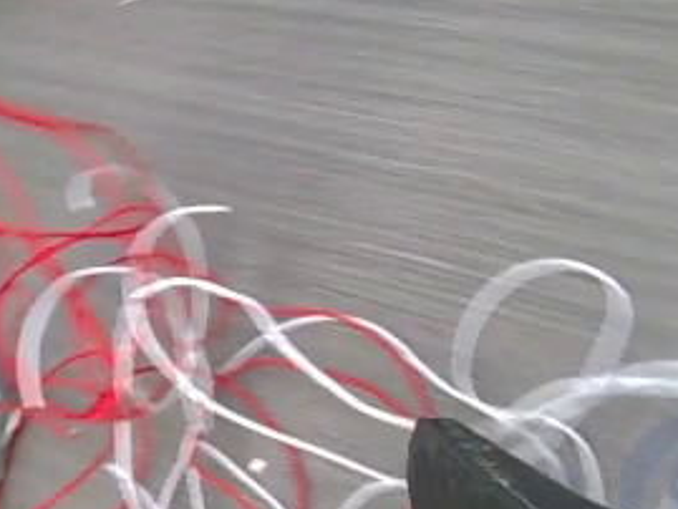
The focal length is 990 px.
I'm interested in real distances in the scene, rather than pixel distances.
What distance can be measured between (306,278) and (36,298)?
0.120 m

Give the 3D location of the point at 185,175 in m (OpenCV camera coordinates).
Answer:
(-0.064, -0.033, 0.408)

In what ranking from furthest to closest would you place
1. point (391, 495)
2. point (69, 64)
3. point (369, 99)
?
point (69, 64) > point (369, 99) > point (391, 495)

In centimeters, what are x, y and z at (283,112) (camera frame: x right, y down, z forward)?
(-2.3, -5.7, 40.6)

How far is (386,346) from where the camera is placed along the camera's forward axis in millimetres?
351

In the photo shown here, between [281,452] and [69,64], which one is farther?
[69,64]

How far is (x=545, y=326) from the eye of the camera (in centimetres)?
33.8

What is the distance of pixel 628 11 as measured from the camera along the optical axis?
0.379 metres

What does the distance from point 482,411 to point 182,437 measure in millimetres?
108

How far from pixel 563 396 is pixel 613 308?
3.3 centimetres

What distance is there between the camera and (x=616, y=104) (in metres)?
0.365

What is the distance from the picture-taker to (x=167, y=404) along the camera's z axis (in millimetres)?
366

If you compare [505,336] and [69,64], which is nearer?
[505,336]

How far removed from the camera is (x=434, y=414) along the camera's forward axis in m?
0.336

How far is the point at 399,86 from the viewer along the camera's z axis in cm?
39.4

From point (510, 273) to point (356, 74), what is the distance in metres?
0.108

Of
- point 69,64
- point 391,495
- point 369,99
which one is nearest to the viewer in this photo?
point 391,495

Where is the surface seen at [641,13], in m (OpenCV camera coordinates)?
(0.106, -0.085, 0.377)

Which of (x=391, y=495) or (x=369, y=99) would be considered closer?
(x=391, y=495)

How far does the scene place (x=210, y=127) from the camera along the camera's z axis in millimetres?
414

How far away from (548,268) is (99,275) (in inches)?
6.94

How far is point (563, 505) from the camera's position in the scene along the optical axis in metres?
0.106

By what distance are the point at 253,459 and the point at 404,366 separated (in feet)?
0.205
